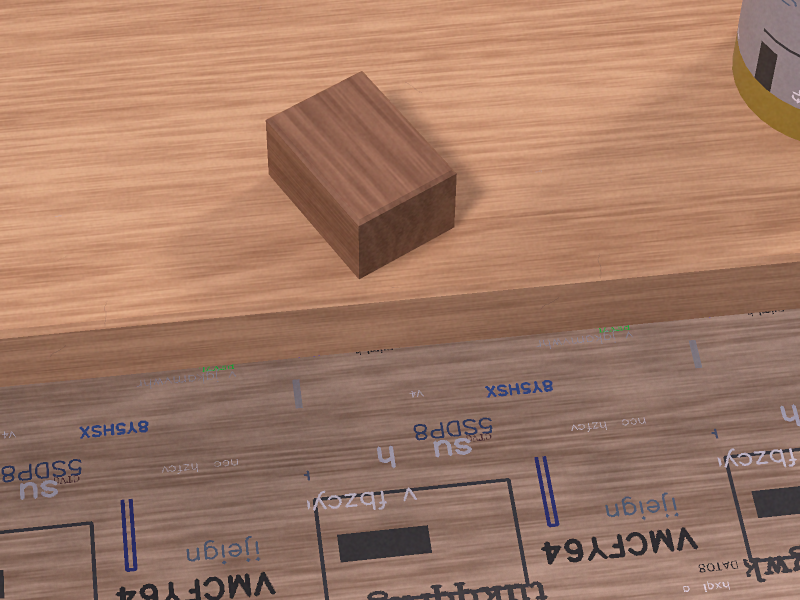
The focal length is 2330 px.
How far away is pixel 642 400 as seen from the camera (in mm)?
1779

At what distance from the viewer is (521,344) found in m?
1.809

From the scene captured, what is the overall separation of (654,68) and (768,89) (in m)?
0.045

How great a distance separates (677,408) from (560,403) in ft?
0.292

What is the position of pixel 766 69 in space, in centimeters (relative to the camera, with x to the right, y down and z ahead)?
(12.0, -7.6, 76.5)

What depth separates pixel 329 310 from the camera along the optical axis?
73.9cm

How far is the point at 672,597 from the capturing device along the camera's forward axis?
5.503 feet

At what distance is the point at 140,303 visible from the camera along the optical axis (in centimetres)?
73.5

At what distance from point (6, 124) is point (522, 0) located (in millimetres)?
184

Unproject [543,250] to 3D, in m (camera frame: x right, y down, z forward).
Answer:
(0.046, -0.016, 0.749)

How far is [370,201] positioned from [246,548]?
3.294 feet

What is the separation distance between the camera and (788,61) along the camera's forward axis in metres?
0.754

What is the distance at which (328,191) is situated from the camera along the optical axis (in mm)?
726

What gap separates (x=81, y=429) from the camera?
5.769 feet

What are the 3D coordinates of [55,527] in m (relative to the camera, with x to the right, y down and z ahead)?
(-0.252, 0.166, 1.707)

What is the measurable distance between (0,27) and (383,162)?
160 mm

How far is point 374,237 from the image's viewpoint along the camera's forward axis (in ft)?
2.388

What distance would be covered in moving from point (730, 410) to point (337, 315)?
1.071 m
